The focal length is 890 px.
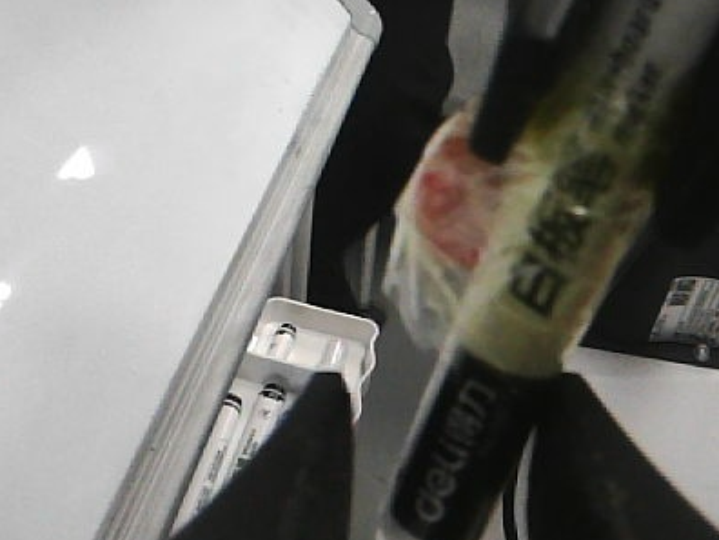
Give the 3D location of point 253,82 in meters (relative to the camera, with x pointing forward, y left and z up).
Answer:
(0.402, 0.048, 0.084)

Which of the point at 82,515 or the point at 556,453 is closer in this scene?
the point at 556,453

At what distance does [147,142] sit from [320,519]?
27.6 centimetres

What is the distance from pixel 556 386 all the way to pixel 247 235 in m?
0.263

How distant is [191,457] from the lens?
29.8 cm

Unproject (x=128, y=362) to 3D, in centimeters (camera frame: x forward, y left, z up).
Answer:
(30.4, 7.4, -2.9)

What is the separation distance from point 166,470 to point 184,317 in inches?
2.20

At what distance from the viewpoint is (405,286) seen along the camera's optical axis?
11.4 centimetres

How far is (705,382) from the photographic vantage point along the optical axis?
474mm

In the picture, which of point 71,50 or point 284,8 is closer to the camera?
point 71,50

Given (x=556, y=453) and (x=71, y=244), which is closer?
(x=556, y=453)

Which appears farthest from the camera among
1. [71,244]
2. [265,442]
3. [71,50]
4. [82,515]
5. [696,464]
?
[696,464]

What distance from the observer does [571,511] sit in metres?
0.090

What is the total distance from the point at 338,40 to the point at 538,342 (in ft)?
1.270

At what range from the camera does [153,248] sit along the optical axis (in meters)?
0.328

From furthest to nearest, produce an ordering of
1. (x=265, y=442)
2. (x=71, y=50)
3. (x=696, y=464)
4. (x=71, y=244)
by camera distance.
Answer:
(x=696, y=464) > (x=71, y=50) > (x=71, y=244) > (x=265, y=442)

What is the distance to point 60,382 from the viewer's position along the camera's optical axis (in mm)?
285

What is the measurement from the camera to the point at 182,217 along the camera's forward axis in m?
0.342

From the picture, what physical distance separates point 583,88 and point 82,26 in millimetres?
290

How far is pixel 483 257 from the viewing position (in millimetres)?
103

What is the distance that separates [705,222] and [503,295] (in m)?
0.023

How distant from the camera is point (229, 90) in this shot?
1.271ft

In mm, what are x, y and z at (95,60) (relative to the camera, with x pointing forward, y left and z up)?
(339, 98, 78)
